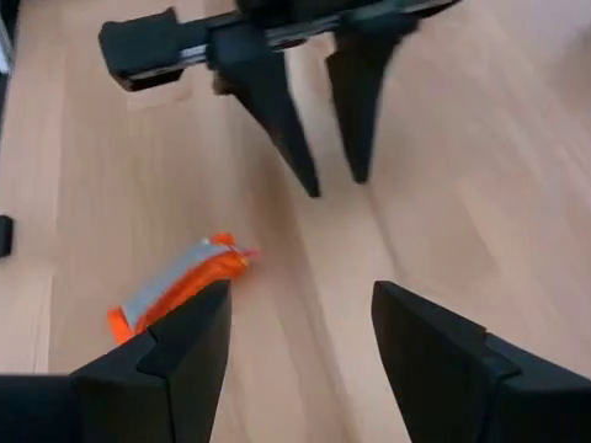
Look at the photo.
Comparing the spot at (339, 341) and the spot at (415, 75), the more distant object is the spot at (415, 75).
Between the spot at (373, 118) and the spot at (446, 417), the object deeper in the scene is the spot at (373, 118).
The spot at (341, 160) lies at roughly 252 mm from the camera.
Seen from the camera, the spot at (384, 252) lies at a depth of 220 mm.
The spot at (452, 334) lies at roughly 76 mm from the camera.
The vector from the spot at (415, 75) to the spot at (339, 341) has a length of 195 mm.
